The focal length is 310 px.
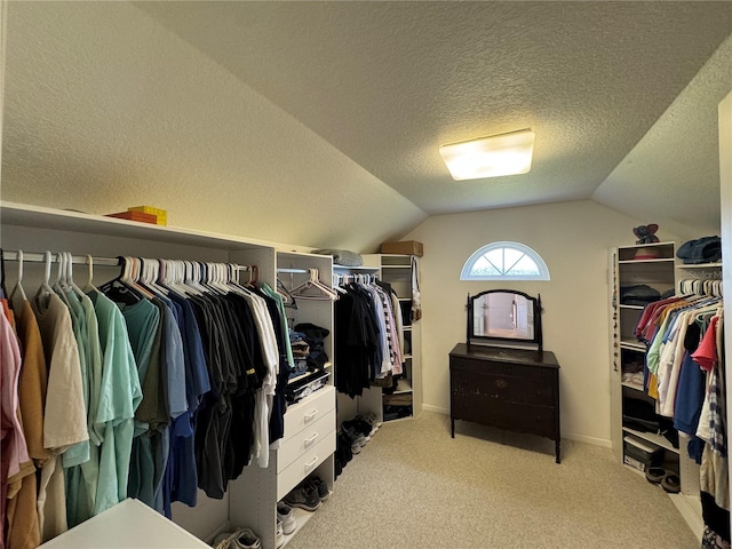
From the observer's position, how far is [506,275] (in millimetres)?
3318

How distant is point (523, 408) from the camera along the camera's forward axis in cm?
271

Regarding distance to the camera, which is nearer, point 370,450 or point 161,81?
point 161,81

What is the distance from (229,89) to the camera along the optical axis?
122cm

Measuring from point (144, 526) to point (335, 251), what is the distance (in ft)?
6.75

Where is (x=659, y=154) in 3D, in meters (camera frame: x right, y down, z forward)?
(1.64, -0.67, 1.74)

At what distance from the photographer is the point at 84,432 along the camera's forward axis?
881 mm

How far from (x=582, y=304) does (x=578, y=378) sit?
2.30ft

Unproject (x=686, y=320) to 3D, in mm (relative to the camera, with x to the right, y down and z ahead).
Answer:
(1759, 254, 1716)

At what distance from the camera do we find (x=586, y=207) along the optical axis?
2.94 metres

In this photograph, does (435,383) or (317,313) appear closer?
(317,313)

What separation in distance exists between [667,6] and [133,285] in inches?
77.9

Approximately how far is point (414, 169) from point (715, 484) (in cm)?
224

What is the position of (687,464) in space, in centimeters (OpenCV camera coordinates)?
(218, 129, 212)

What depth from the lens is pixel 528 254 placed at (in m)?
3.24

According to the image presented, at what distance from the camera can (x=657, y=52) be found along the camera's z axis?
1.06m

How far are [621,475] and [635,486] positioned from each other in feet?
0.44

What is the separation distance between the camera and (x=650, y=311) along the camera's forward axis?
2215mm

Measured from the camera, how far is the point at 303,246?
2.74 m

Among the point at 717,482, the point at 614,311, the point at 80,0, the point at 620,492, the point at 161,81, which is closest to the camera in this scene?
the point at 80,0

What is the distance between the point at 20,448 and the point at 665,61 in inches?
89.3

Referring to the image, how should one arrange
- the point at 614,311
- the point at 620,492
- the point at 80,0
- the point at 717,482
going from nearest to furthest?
the point at 80,0, the point at 717,482, the point at 620,492, the point at 614,311
